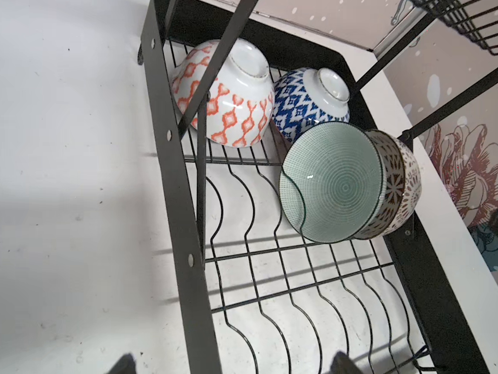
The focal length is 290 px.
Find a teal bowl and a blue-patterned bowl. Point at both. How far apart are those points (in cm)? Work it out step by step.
Teal bowl: pixel (331, 177), depth: about 30.3 cm
Blue-patterned bowl: pixel (311, 97), depth: about 32.8 cm
Gap across the image: about 8.9 cm
Depth gap = 32.8 - 30.3 = 2.5 cm
Distance = sqrt(gap across the image^2 + depth gap^2) = sqrt(8.9^2 + 2.5^2) = 9.2 cm
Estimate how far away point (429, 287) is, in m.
0.322
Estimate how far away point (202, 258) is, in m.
0.184
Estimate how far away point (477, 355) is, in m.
0.295
